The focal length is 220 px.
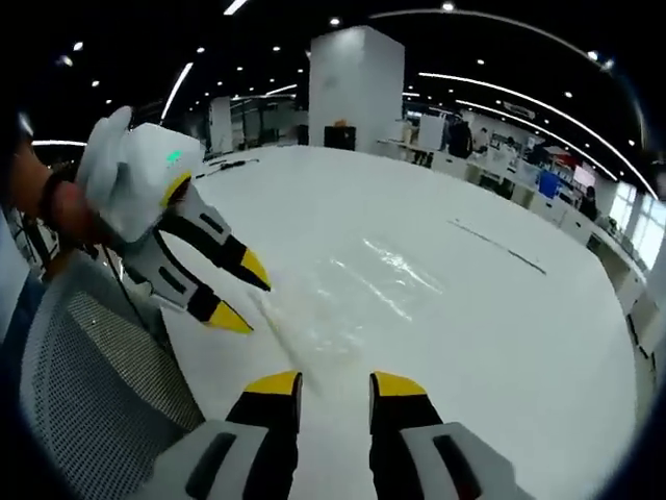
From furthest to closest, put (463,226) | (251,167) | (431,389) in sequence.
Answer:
(251,167) > (463,226) > (431,389)

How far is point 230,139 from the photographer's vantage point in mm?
4069

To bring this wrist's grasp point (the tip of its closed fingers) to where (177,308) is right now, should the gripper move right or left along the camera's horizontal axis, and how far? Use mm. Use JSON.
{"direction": "left", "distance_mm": 137}

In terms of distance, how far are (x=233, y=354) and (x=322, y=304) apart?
0.120 metres

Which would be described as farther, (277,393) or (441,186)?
(441,186)

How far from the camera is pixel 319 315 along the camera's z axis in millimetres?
251

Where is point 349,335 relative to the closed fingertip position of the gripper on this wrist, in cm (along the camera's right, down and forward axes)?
(0.5, 2.0, 10.1)

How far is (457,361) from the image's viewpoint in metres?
0.196

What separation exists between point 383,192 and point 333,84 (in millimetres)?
2165

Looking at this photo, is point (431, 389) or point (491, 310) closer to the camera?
point (431, 389)

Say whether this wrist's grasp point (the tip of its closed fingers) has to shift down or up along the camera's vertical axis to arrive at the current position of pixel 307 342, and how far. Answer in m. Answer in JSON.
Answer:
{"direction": "down", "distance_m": 0.025}

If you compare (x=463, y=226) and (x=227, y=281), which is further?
(x=463, y=226)

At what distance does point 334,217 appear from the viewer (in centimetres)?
46.4

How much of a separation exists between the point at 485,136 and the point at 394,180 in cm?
508.9

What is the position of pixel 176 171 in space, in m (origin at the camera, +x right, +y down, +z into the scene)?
(-0.089, -0.053, 0.093)

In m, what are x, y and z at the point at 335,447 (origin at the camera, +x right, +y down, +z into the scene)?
(0.001, 0.147, 0.133)

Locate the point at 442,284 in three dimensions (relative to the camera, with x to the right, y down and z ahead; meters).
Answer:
(0.161, 0.029, 0.298)

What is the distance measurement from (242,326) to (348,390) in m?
0.112

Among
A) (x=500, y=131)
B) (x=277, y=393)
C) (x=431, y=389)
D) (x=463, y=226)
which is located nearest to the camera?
(x=277, y=393)

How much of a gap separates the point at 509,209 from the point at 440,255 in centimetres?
62.0

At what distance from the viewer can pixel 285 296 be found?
0.273 meters

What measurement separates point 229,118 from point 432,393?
18.886ft

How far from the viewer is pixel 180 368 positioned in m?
0.176

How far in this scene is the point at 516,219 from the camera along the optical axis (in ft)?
1.888

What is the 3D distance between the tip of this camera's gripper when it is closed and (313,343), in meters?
0.101

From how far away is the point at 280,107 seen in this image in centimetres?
393.2

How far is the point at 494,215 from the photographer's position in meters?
0.566
